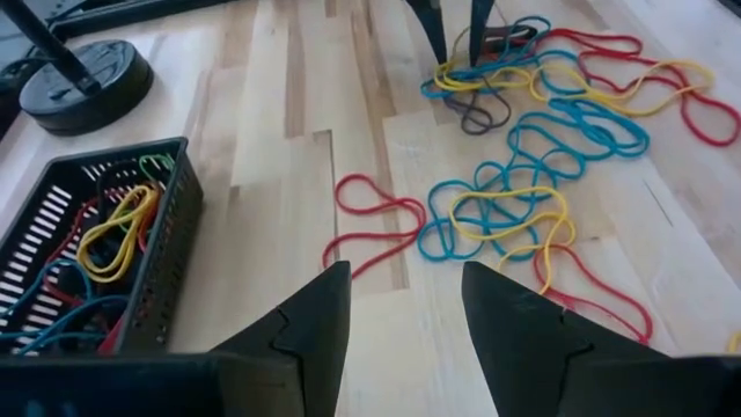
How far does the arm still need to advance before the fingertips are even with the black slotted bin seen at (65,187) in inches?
around 6.7 inches

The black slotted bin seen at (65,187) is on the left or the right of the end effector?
left

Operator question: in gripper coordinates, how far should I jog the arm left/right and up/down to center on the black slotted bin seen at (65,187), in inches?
left 9.5 inches, down 0.9 inches

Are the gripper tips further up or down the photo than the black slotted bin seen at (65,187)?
down

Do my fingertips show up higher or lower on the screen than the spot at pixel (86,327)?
higher

